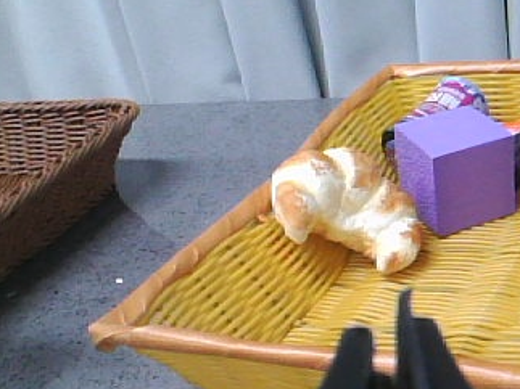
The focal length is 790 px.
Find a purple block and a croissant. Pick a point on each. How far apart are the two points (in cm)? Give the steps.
Purple block: at (454, 155), depth ≈ 48.8 cm
Croissant: at (334, 193), depth ≈ 46.4 cm
Difference across the image ≈ 7.7 cm
Depth difference = 48.8 − 46.4 = 2.4 cm
Total distance = √(difference across the image² + depth difference²) = √(7.7² + 2.4²) = 8.1 cm
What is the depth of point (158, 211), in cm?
62.2
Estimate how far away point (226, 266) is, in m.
0.420
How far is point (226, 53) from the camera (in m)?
0.821
